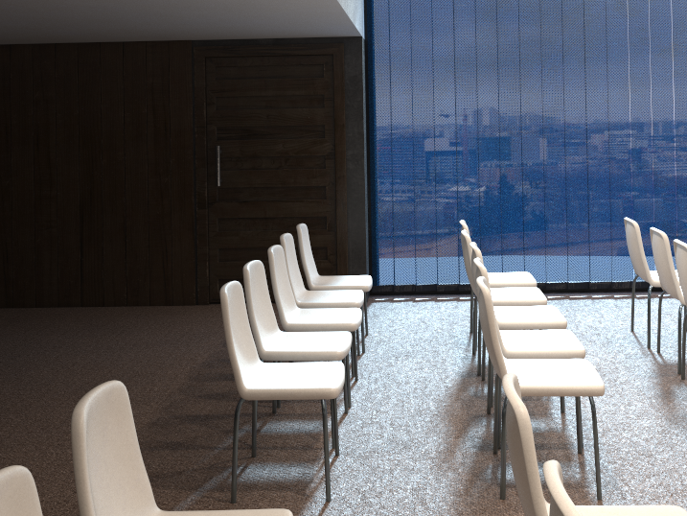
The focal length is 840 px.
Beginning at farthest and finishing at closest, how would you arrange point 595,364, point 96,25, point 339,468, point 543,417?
point 96,25 → point 595,364 → point 543,417 → point 339,468

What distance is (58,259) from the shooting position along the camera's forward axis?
26.6ft

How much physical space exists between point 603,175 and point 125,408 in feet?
20.0

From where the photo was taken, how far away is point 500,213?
7929 millimetres

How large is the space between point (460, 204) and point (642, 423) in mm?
3610

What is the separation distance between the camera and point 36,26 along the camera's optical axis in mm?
6563

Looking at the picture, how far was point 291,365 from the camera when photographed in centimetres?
423

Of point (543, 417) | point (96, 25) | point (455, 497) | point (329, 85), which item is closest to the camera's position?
point (455, 497)

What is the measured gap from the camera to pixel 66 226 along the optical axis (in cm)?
807

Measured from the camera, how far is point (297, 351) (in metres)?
4.48

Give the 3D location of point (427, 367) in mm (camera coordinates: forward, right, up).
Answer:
(5799, 569, -721)

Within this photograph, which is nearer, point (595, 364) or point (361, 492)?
point (361, 492)

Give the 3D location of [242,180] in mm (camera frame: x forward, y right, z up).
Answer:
(7885, -935, 720)

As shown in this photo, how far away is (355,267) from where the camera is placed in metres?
7.89

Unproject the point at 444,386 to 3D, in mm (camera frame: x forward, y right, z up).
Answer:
(5395, 630, -782)

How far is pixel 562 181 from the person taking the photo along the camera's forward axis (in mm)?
7817

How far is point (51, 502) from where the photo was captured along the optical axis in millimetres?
4008

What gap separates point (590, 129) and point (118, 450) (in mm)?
6139

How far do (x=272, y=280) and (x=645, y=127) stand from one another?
4.36m

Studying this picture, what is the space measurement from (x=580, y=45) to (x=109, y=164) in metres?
4.55

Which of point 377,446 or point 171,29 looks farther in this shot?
point 171,29

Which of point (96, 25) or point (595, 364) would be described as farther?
point (96, 25)

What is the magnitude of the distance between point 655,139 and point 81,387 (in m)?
5.33
